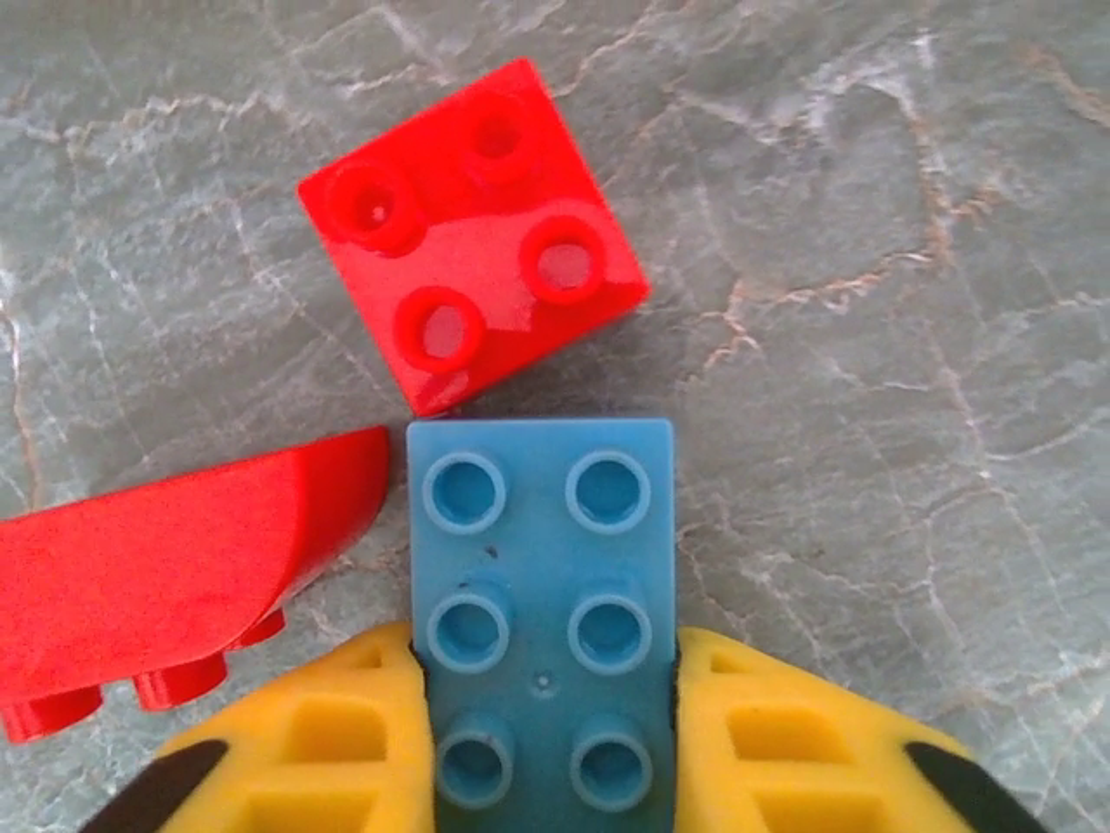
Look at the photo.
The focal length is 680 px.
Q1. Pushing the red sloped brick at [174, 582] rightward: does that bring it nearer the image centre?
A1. yes

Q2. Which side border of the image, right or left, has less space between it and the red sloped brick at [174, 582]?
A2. left

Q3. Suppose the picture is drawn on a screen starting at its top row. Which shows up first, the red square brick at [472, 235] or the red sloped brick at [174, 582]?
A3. the red square brick

